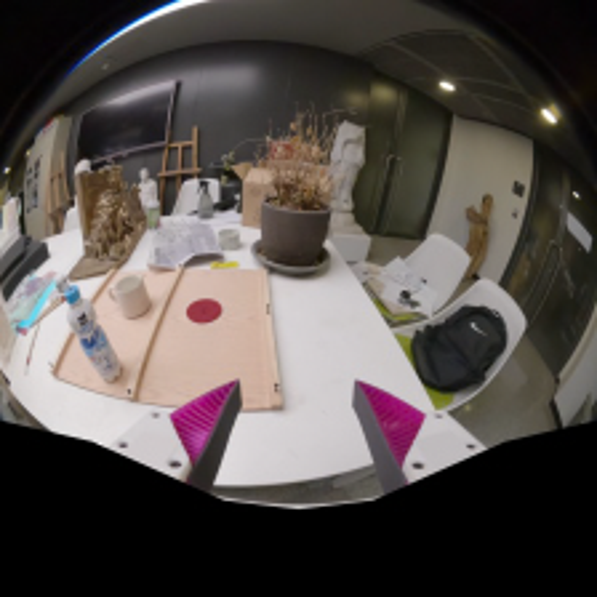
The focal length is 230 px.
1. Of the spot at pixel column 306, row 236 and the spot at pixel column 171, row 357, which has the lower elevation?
It's the spot at pixel column 171, row 357.
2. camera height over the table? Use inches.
It's 14.8 in up.
